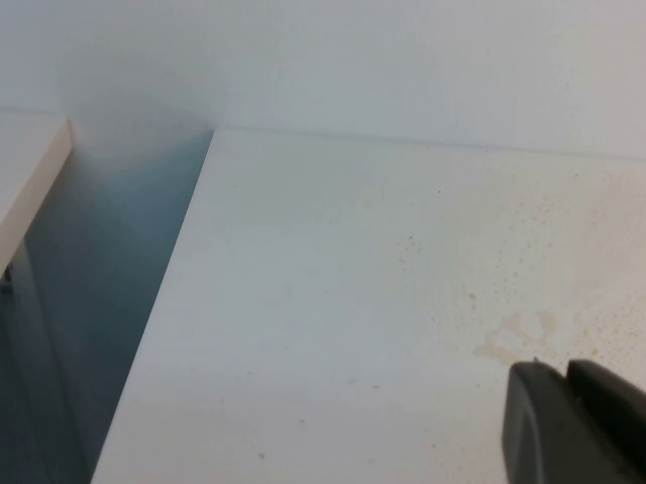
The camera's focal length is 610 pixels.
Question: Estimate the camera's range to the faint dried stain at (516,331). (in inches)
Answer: 15.9 in, roughly.

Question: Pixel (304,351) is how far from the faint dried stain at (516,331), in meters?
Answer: Somewhere around 0.141 m.

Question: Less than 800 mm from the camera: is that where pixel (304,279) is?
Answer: Yep.

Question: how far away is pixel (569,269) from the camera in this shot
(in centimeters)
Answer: Pixel (569,269) sits about 46.4 cm away.

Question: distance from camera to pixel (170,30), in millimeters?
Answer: Pixel (170,30) sits about 555 mm away.

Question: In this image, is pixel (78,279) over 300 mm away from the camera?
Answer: Yep.

